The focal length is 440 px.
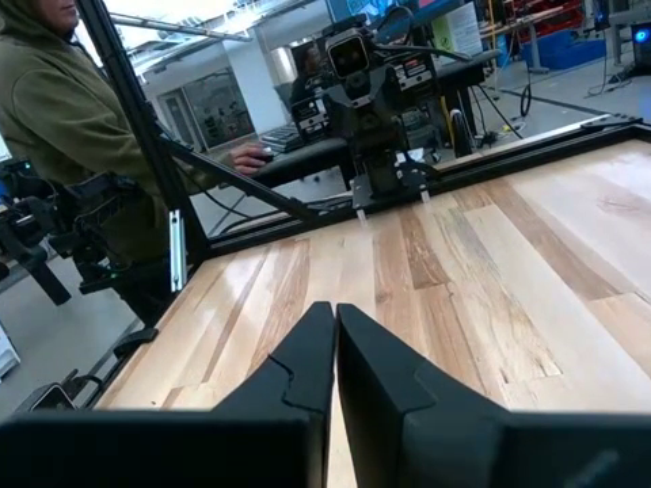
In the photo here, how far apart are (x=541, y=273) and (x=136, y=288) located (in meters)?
0.762

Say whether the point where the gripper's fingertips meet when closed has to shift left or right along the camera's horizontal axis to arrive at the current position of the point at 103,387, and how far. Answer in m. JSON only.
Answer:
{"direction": "left", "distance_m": 0.263}

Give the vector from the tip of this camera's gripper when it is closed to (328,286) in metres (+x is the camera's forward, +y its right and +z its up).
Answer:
(0.444, 0.001, -0.035)

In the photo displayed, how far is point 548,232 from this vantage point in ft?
1.668

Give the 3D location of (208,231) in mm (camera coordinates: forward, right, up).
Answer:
(885, -241, 26)

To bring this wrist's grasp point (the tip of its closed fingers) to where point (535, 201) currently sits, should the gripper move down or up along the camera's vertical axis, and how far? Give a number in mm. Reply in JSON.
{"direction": "up", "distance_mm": 75}

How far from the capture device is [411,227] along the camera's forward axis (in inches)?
25.38

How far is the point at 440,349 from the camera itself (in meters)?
0.383

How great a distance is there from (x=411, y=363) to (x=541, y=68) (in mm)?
6636

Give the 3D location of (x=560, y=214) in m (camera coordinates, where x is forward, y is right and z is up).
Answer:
(0.536, 0.274, 0.034)

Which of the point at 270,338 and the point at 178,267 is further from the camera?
the point at 178,267

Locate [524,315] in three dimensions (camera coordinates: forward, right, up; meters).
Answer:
(0.391, 0.170, -0.061)

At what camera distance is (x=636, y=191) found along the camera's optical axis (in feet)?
1.738

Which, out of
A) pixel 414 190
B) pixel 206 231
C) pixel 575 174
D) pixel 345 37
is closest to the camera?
pixel 345 37

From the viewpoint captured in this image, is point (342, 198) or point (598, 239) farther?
point (342, 198)

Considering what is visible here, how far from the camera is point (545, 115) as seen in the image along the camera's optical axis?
4188 mm

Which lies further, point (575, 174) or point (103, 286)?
point (103, 286)

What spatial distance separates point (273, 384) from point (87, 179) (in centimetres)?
91.8

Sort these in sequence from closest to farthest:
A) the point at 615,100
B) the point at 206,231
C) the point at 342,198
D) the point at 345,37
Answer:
1. the point at 345,37
2. the point at 342,198
3. the point at 206,231
4. the point at 615,100

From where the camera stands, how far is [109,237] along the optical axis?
86.3cm

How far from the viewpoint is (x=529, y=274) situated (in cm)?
44.5

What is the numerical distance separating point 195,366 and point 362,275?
22.5cm

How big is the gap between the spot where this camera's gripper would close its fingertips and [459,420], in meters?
0.065

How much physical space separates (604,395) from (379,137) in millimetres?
487

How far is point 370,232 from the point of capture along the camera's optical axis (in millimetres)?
678

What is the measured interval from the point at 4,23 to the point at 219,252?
0.641m

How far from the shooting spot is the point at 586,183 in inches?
23.26
